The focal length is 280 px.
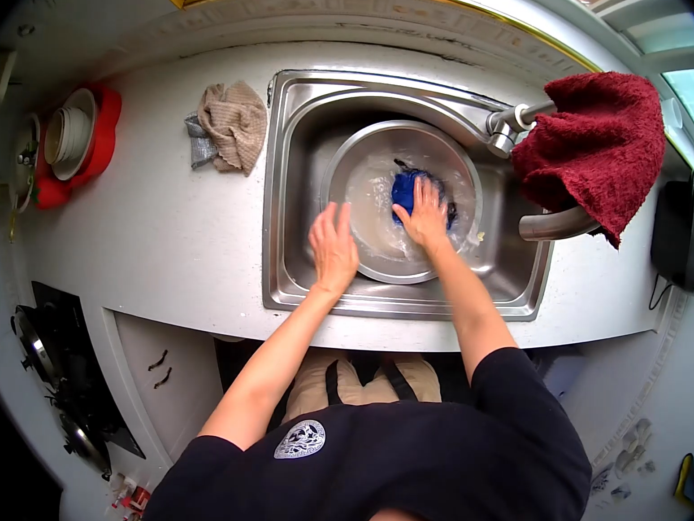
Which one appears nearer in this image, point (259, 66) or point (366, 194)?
point (259, 66)

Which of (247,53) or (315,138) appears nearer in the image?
(247,53)

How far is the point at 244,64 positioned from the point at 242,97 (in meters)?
0.075

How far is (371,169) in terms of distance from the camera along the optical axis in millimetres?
600

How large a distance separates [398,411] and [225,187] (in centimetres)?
43.6

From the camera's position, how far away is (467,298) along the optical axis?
1.193ft

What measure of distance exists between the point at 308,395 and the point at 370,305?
236 millimetres

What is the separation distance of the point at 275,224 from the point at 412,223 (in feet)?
0.924

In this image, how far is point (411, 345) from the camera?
0.514 metres

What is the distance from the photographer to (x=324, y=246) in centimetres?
47.2

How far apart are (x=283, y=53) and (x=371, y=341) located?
563 millimetres

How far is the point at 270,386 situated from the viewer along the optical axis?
1.121 ft

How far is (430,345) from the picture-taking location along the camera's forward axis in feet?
1.700

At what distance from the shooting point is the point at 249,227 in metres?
0.458

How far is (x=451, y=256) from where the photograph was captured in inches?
18.19

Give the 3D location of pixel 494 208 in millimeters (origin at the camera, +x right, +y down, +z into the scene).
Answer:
(368, -131, 614)

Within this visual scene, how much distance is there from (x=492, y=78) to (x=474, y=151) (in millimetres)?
177

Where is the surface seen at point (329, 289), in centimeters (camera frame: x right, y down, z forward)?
(-2.8, 4.9, 45.6)

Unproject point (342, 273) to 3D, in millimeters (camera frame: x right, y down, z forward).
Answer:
(-7, 21, 462)

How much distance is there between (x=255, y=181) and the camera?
44.0cm
